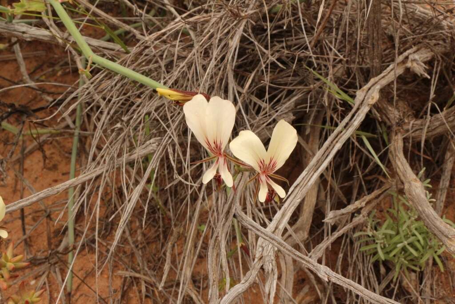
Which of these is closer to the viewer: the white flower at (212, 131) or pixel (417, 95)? the white flower at (212, 131)
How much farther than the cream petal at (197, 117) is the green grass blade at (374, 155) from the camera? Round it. about 9 centimeters
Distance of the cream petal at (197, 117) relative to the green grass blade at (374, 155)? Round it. about 14 centimeters
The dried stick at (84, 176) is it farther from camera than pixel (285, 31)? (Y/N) N
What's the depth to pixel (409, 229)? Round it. about 43 centimeters
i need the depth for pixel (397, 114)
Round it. about 45 centimeters
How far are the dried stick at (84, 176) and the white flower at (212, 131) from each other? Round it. about 12 centimeters
